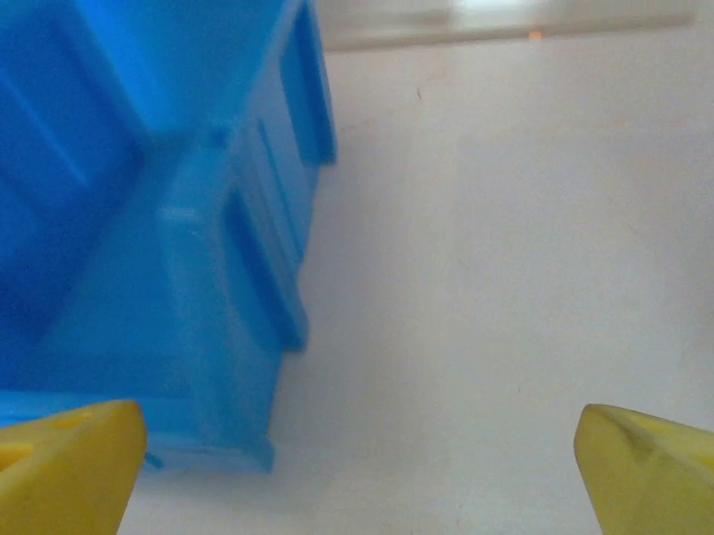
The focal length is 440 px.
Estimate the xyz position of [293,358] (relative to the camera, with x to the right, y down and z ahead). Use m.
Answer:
(-0.028, 0.042, 0.201)

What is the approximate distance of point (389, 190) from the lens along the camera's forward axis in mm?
266

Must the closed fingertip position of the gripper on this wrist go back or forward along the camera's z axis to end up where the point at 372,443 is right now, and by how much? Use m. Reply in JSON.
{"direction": "forward", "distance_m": 0.079}

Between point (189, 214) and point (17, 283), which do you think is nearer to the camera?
point (189, 214)

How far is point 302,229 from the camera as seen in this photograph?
232mm

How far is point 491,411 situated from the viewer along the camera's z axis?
0.175 meters

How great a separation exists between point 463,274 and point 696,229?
12.1 cm

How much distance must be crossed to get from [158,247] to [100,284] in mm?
36

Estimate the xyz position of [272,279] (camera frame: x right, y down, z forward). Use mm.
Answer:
(-29, 4, 157)

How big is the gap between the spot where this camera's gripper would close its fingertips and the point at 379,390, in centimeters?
9.5

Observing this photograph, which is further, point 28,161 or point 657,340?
point 28,161

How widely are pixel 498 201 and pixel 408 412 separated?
13.4 centimetres

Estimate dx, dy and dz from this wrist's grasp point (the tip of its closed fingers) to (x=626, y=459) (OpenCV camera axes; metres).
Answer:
(0.048, 0.001, -0.016)

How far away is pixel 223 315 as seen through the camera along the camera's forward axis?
0.117 meters

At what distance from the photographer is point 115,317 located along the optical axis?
0.225 m

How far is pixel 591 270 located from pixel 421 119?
0.522 feet

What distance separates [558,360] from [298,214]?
0.452 ft

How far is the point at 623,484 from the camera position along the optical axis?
0.079 meters

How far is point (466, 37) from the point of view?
15.72 inches

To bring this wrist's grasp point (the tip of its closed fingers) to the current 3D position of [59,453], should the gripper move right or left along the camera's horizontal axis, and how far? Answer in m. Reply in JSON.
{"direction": "left", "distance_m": 0.049}

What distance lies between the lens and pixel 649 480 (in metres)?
0.072

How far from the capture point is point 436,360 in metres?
0.192

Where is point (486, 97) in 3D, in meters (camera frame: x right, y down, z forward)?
(0.096, -0.124, 0.317)

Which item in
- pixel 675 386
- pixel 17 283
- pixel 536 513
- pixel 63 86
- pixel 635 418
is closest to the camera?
pixel 635 418

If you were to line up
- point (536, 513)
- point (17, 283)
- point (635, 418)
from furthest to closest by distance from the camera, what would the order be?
point (17, 283), point (536, 513), point (635, 418)

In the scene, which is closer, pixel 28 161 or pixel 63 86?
pixel 28 161

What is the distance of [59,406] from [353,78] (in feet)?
1.014
